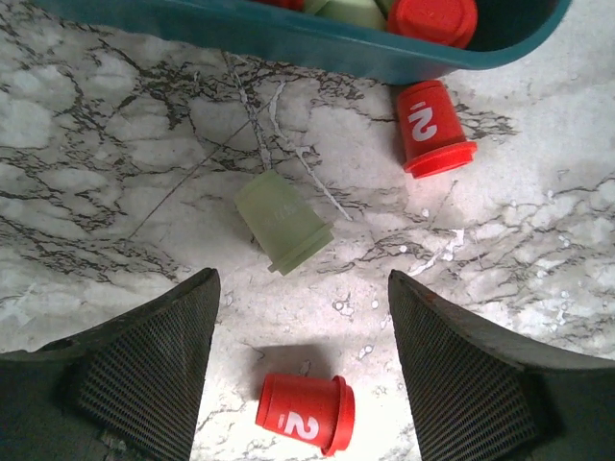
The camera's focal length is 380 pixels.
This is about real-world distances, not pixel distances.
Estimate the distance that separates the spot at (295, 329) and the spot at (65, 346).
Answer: 13.4 centimeters
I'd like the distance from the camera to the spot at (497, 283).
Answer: 22.5 centimeters
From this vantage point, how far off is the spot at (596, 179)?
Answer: 23.7 centimeters
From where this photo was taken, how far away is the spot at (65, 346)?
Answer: 7.3 centimeters
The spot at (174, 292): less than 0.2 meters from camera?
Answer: Yes
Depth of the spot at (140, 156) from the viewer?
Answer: 17.5 centimeters
